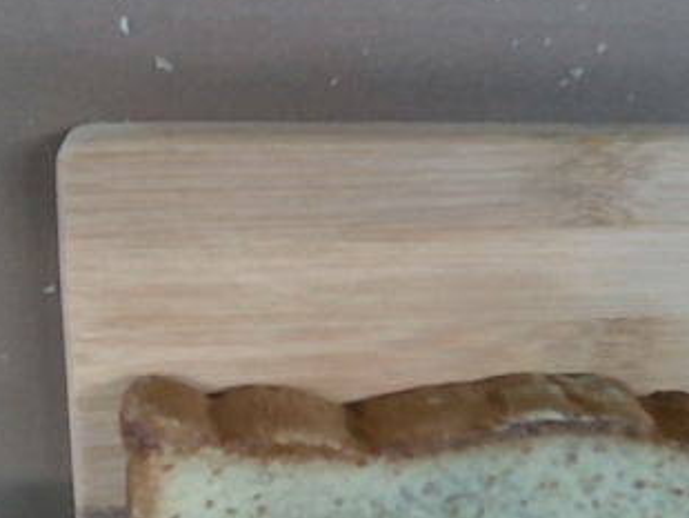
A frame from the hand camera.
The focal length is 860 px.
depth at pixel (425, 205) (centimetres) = 15.8
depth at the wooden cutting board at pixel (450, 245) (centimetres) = 16.2
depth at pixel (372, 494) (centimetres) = 15.1
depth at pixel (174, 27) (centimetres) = 15.0
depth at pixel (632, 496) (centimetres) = 16.7
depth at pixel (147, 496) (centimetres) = 14.1
